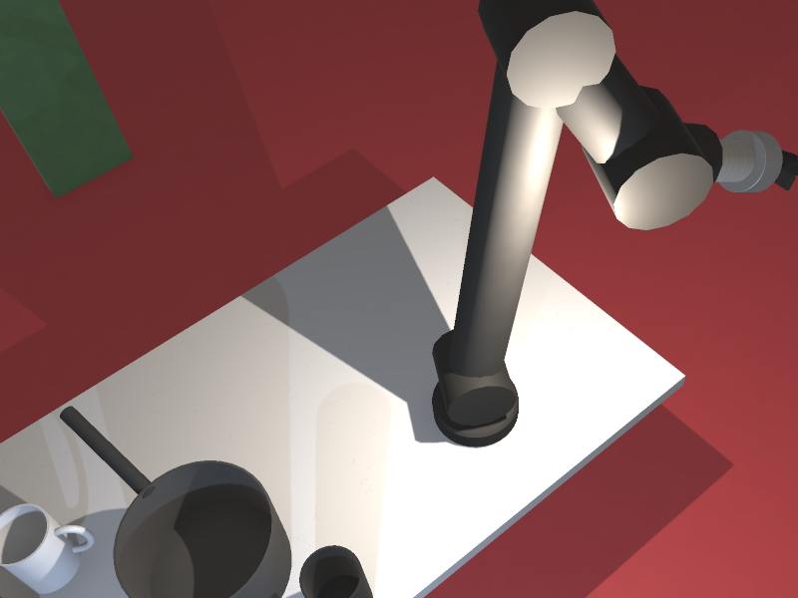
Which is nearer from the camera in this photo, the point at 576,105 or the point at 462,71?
the point at 576,105

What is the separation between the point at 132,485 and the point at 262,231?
5.160 feet

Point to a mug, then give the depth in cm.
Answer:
(50, 554), 104.7 cm

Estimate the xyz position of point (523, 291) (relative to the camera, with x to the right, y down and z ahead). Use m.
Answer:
(0.202, -0.012, 1.323)

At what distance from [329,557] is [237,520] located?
17.8 centimetres

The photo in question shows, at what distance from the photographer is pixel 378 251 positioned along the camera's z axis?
1414 millimetres

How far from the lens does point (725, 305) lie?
85.81 inches

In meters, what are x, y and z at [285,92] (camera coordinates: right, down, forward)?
(-0.417, -0.762, 2.999)

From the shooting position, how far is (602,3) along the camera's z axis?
3126 mm

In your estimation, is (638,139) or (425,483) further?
(425,483)

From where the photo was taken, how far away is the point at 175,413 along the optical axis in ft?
4.103

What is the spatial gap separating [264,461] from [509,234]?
53.8 centimetres

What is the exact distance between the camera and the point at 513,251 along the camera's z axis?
0.885 meters

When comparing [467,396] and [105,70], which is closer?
[467,396]

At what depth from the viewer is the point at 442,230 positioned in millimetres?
1428

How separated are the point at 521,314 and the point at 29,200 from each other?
6.912 feet

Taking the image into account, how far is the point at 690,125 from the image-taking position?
2.601 feet

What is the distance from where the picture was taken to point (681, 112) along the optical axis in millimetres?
2684
